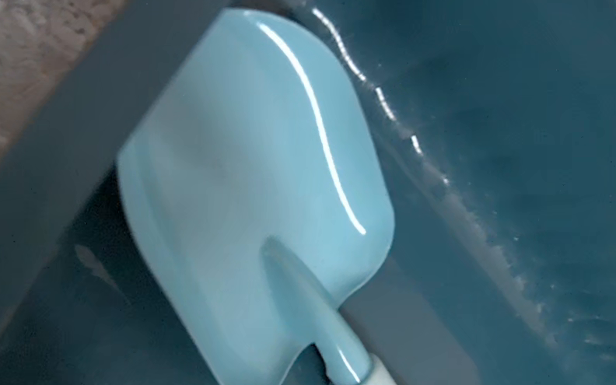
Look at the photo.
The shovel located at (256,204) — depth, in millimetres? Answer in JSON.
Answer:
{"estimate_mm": 140}
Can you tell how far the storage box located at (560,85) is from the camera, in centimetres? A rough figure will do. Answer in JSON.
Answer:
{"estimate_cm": 15}
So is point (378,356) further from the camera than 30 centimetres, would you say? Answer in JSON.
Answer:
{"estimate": false}
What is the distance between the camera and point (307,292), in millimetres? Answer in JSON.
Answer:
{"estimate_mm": 147}
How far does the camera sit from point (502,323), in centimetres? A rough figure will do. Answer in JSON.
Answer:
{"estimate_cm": 22}
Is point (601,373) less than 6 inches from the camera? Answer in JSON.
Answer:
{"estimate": false}
